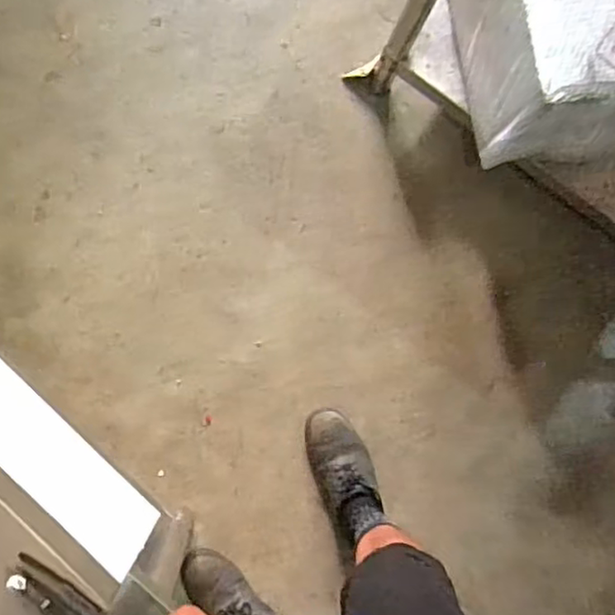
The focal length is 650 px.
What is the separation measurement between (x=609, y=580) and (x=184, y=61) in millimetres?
1463

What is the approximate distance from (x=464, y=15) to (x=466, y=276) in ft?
1.714

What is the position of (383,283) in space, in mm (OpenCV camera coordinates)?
(166, -51, 1435)

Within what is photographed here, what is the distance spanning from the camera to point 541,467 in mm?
1468

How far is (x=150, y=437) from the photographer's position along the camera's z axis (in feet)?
4.422

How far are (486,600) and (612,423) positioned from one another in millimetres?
482

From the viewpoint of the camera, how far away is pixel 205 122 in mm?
1442

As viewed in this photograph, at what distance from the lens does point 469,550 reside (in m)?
1.414

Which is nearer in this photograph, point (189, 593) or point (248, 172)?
point (189, 593)

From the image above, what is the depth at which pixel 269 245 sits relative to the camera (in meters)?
1.429

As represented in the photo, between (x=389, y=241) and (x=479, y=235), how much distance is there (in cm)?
20.8

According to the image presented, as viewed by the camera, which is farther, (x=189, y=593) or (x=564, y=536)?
(x=564, y=536)

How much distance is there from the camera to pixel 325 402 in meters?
1.411

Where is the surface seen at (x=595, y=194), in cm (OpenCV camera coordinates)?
(59.5, -23.3, 138.9)

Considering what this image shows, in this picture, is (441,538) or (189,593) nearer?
(189,593)

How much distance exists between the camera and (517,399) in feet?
4.759

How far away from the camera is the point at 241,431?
137.6 centimetres

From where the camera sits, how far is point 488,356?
143.5cm

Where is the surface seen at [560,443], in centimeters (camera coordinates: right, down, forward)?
(55.9, 30.4, 147.2)

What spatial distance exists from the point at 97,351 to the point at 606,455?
1.140m

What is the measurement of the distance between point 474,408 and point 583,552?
1.294 feet
